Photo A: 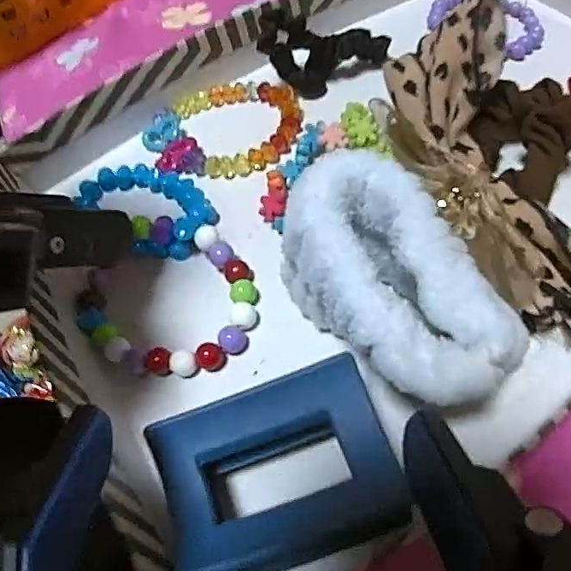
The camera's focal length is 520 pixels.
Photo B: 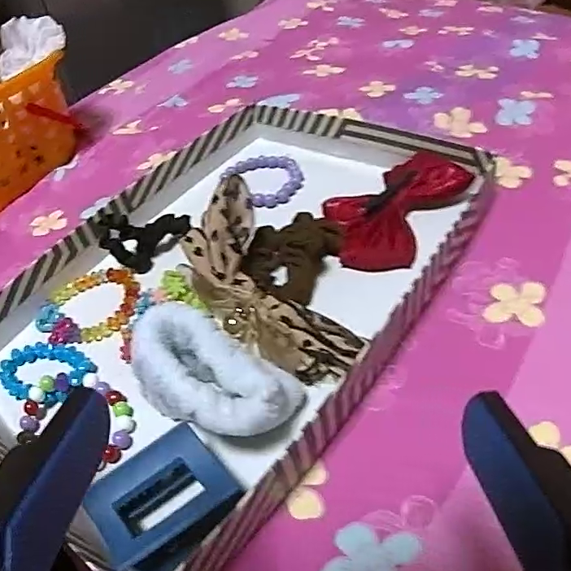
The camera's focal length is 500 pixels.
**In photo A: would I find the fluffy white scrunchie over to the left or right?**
Right.

